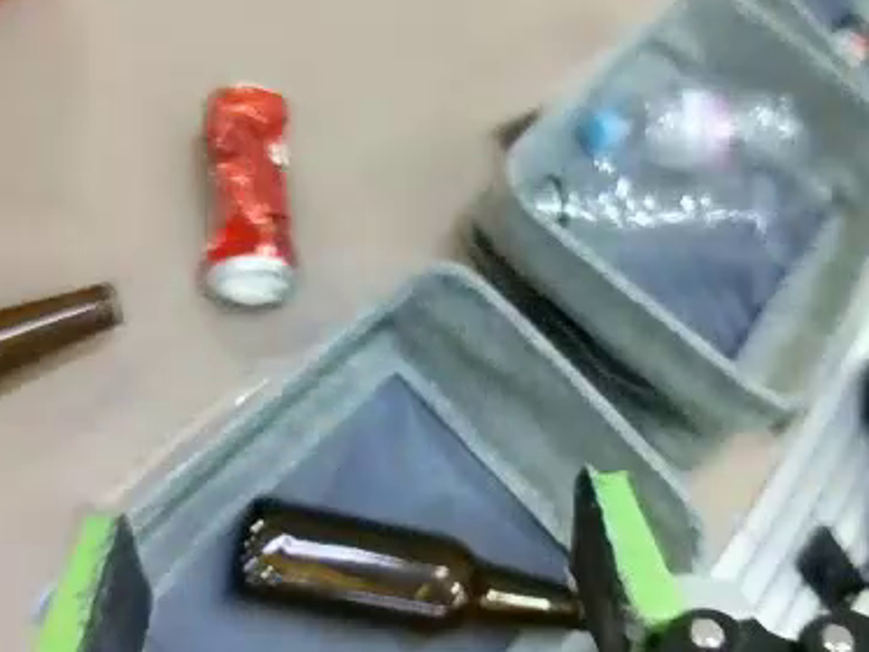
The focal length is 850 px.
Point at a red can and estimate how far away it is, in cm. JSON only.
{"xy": [245, 192], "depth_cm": 47.1}
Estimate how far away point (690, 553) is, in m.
0.396
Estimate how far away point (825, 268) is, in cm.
54.1
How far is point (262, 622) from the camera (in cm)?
41.6
